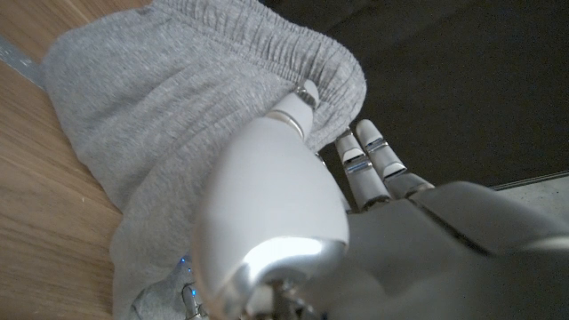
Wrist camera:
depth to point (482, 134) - 49.9 centimeters
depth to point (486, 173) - 59.4 centimeters
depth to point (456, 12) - 34.0 centimeters
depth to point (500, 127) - 47.9 centimeters
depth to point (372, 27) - 36.4 centimeters
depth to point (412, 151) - 55.9 centimeters
